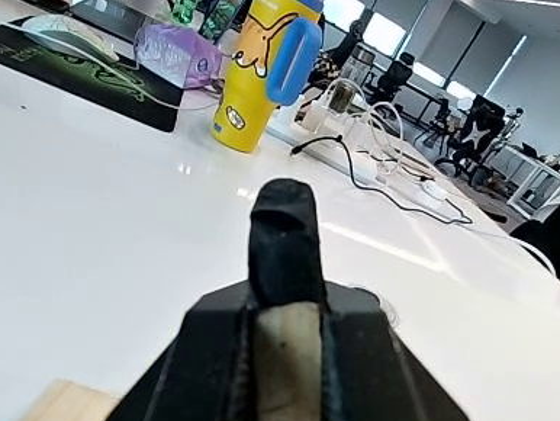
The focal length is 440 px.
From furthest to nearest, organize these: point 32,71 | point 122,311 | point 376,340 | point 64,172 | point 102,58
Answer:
point 102,58
point 32,71
point 64,172
point 122,311
point 376,340

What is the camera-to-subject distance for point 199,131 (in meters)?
0.61

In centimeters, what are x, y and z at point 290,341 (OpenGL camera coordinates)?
(0.2, -2.4, -7.7)

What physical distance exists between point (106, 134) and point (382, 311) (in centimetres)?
44.4

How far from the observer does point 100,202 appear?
34.6 centimetres

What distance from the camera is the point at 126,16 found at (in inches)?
40.70

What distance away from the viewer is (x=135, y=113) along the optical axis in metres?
0.55

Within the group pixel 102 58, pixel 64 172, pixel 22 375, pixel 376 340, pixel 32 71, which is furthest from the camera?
pixel 102 58

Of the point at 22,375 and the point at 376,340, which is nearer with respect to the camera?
the point at 376,340

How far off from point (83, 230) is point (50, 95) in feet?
0.82

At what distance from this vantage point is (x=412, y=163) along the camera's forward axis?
1.19m

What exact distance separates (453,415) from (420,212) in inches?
30.22

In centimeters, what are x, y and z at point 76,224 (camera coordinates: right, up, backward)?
(-14.1, -1.0, -30.7)

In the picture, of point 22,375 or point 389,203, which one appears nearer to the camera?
point 22,375

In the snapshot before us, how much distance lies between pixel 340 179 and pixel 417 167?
0.51 metres

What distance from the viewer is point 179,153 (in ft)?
1.68

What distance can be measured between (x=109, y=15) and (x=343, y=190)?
0.65 meters

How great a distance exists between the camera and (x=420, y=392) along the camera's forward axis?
6.1 cm

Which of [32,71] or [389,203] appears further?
[389,203]

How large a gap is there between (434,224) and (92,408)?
2.268ft

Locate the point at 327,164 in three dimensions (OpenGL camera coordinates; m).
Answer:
(0.083, 0.078, -0.782)

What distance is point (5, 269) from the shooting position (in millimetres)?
242

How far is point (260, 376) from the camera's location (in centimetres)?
7.7
